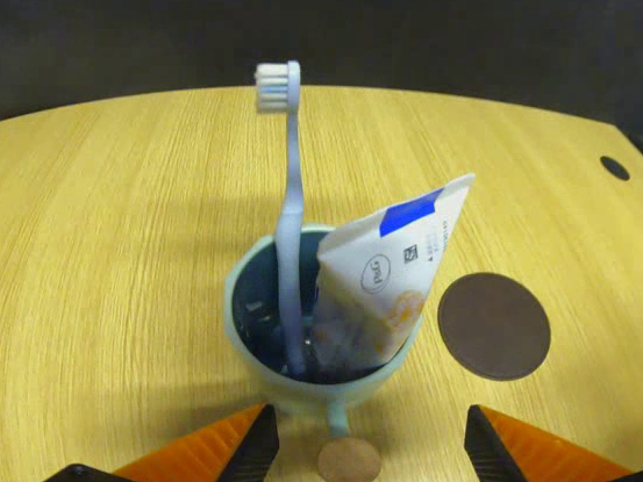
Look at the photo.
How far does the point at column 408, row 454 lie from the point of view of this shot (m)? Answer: 0.188 m
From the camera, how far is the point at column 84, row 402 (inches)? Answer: 7.4 in
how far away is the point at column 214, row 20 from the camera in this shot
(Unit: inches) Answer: 13.4 in
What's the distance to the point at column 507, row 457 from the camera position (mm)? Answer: 89 mm
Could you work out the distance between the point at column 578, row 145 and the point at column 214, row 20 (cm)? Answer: 54.4 cm
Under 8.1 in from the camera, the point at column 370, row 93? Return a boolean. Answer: False
